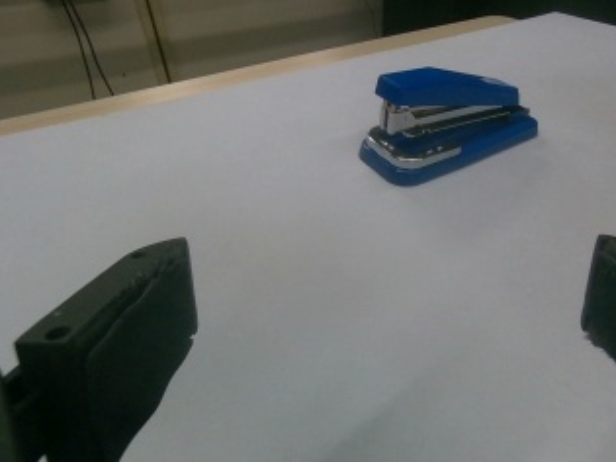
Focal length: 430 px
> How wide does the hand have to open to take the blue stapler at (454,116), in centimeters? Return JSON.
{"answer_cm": 6.8}
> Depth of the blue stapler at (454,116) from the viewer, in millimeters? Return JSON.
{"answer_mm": 288}
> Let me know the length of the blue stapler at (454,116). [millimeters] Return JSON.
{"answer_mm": 114}
